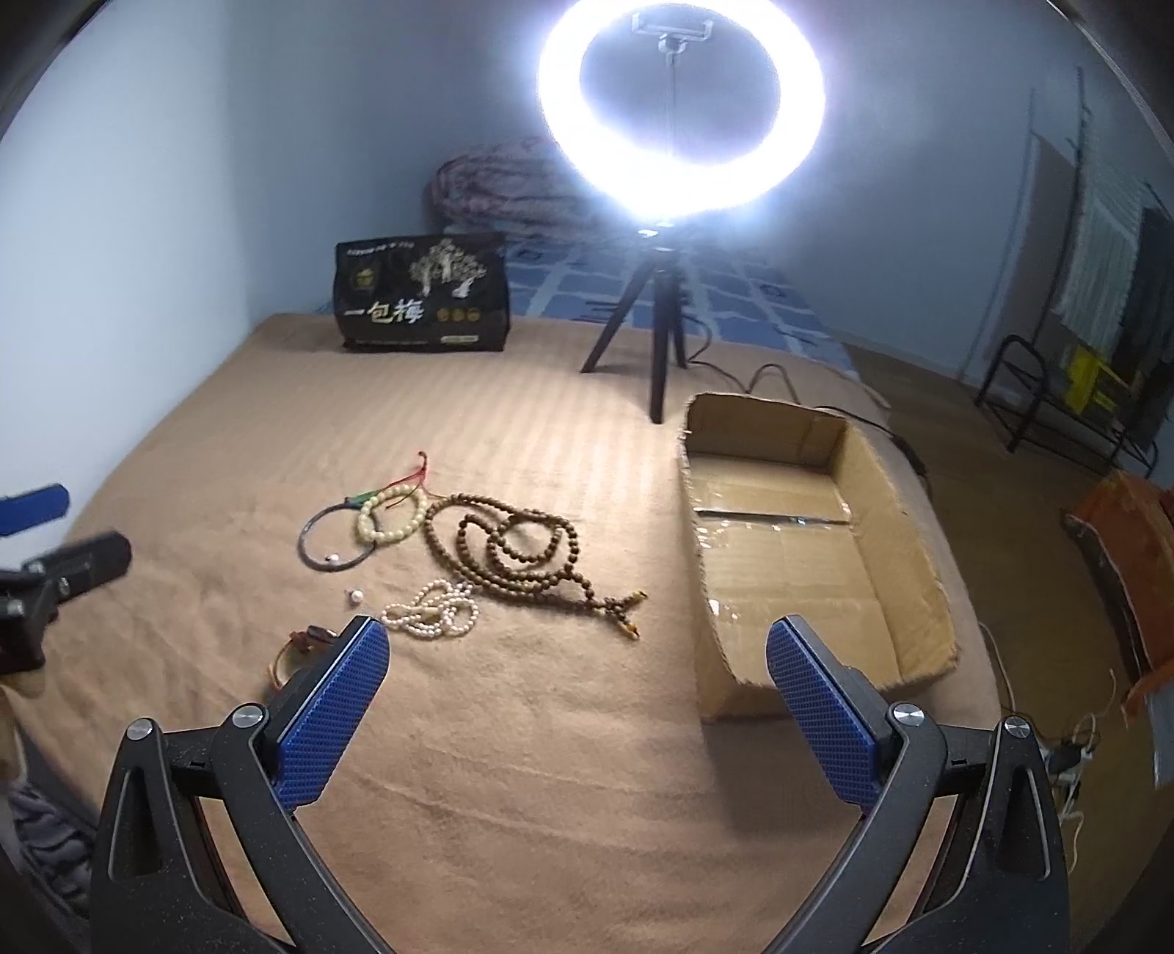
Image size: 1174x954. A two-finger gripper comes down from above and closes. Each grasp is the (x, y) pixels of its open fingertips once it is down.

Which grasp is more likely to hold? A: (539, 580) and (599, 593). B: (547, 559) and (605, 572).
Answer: B

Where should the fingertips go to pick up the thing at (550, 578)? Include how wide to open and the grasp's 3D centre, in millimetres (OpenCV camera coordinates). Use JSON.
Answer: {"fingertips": [[516, 561], [609, 564]], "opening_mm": 64, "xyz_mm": [-10, 51, 305]}

